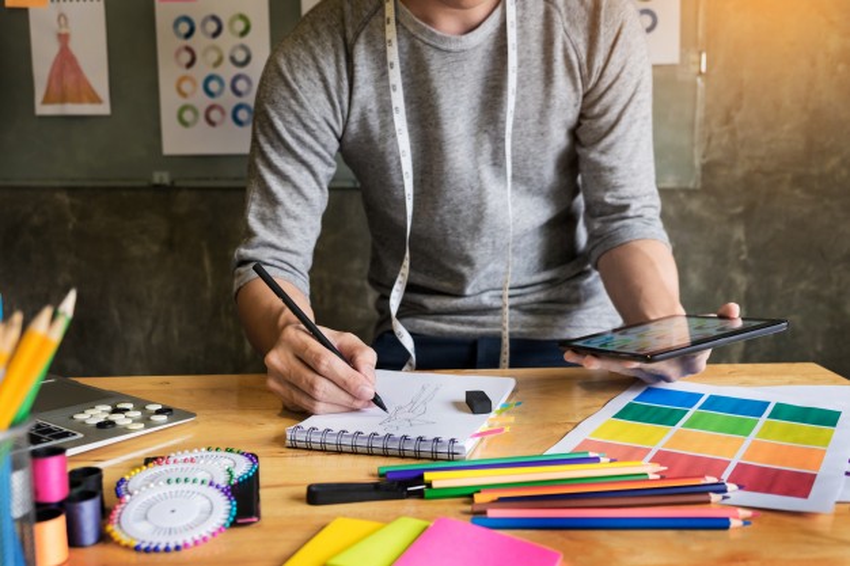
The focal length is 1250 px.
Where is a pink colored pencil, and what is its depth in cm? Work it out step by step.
Location: (626, 512)
Endpoints: (488, 512), (754, 512)
Size in pixels = 754 − 488 = 266 px
Real size ≈ 17.3 cm
Distance from the camera = focal length × real size / size in pixels = 1250 × 17.3 / 266 = 81.3 cm
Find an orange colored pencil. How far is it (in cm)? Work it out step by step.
Location: (588, 487)
Endpoints: (474, 496), (716, 479)
Size in pixels = √((716 − 474)² + (496 − 479)²) = 243 px
Real size ≈ 16.3 cm
Distance from the camera = focal length × real size / size in pixels = 1250 × 16.3 / 243 = 83.8 cm
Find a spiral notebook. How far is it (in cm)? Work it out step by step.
Location: (406, 418)
Endpoints: (287, 443), (509, 394)
Size in pixels = √((509 − 287)² + (443 − 394)²) = 227 px
Real size ≈ 18.2 cm
Distance from the camera = focal length × real size / size in pixels = 1250 × 18.2 / 227 = 100.2 cm
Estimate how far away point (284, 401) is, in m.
1.089
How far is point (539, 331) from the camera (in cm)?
148.8
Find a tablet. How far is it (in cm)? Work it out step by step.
Location: (672, 337)
Endpoints: (561, 348), (786, 323)
Size in pixels = √((786 − 561)² + (348 − 323)²) = 226 px
Real size ≈ 19.8 cm
Distance from the camera = focal length × real size / size in pixels = 1250 × 19.8 / 226 = 109.5 cm
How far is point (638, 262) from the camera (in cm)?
135.1
